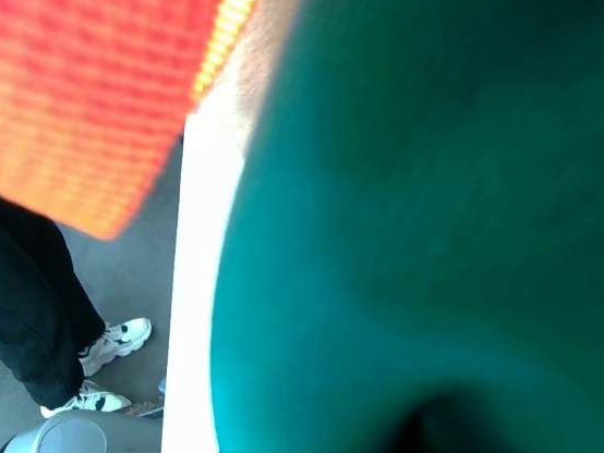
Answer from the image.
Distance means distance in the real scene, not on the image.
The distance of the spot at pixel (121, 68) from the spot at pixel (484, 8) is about 59 mm.
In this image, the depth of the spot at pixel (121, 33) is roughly 69 mm.
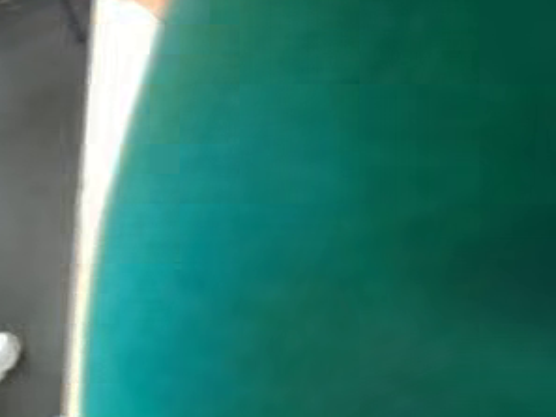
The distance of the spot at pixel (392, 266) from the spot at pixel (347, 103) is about 13 mm.
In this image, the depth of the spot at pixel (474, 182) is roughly 54 mm.
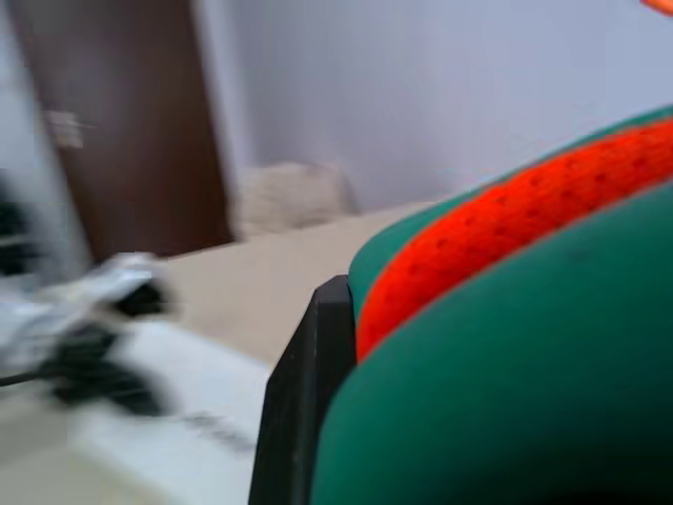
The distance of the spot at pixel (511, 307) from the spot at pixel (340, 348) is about 31 mm.
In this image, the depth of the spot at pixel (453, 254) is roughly 63 mm.
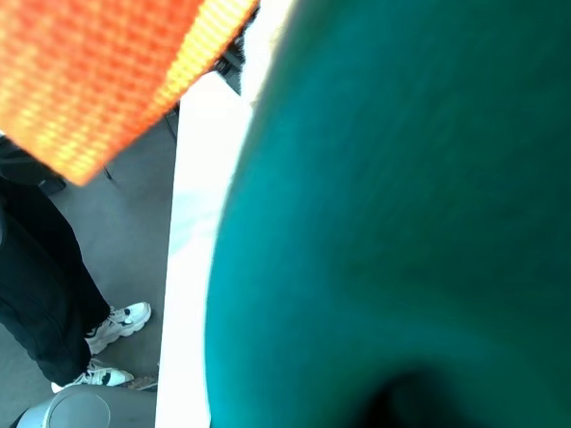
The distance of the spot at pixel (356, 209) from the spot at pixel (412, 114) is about 17 mm.
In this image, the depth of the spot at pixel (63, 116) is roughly 82 mm.
